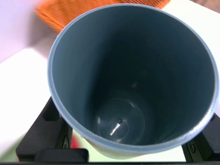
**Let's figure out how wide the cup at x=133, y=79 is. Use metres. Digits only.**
0.081

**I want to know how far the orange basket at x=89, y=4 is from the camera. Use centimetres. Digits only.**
41.5

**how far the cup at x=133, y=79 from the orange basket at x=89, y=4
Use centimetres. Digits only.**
33.6

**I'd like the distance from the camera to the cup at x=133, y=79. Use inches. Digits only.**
6.0

